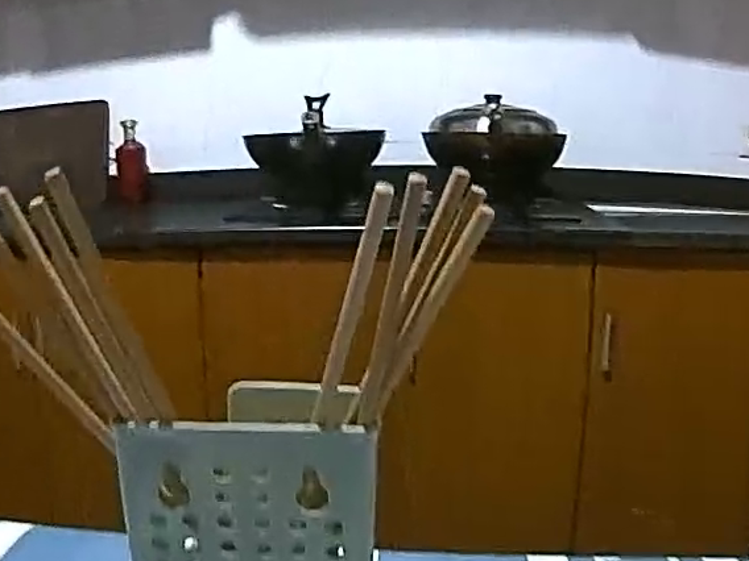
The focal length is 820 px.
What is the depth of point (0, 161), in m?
2.122
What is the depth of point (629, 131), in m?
1.913
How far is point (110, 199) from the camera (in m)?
2.120
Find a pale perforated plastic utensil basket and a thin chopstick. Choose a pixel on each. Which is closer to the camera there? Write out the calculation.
Pale perforated plastic utensil basket: pixel (249, 522), depth ≈ 41.0 cm
Thin chopstick: pixel (476, 224), depth ≈ 33.2 cm
Comparison: 33.2 < 41.0
Closer to the camera: thin chopstick
